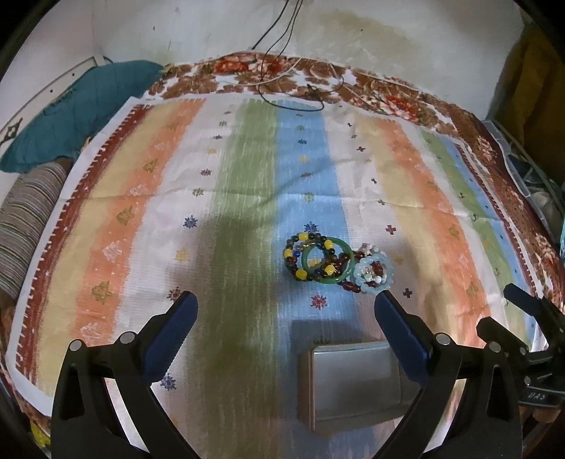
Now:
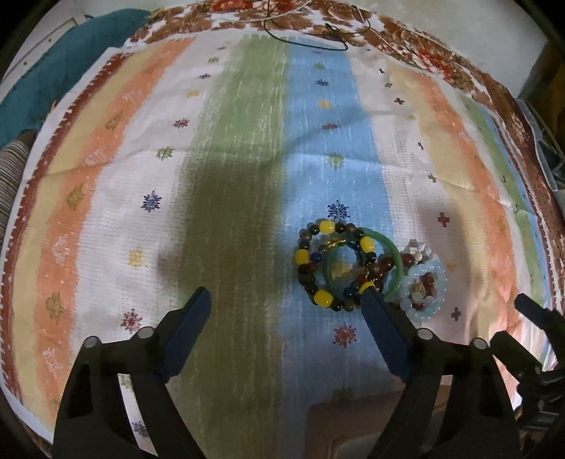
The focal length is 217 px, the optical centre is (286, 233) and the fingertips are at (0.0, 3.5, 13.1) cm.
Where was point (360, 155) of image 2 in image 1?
[326, 192]
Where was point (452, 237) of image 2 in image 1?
[399, 240]
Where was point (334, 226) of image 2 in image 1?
[308, 236]
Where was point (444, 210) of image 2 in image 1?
[392, 223]
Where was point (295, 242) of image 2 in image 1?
[284, 246]
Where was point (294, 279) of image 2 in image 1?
[283, 266]
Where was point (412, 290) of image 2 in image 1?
[363, 272]
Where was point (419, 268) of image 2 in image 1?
[368, 258]
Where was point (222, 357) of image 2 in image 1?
[239, 311]
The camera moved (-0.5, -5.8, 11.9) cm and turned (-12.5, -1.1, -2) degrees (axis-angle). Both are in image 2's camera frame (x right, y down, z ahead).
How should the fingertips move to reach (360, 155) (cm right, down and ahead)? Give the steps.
Same point in image 1: (326, 192)
Lens distortion: too large to triangulate
Depth by eye ≈ 23.3 cm
Right of the camera ≈ 8.6 cm
Down from the camera ≈ -9.1 cm
Offset = (right, down, depth) - fingertips = (8.6, -9.1, 23.3) - (0.0, 3.5, 13.1) = (8.6, -12.6, 10.2) cm
Would the fingertips close on that exact spot? no
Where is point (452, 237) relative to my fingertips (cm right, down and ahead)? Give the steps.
Same point in image 1: (399, 240)
Lens distortion: too large to triangulate
Depth by eye ≈ 21.2 cm
Right of the camera ≈ 20.6 cm
Down from the camera ≈ 0.5 cm
Offset = (right, down, depth) - fingertips = (20.6, 0.5, 21.2) - (0.0, 3.5, 13.1) = (20.6, -3.0, 8.1) cm
Would the fingertips close on that exact spot? no
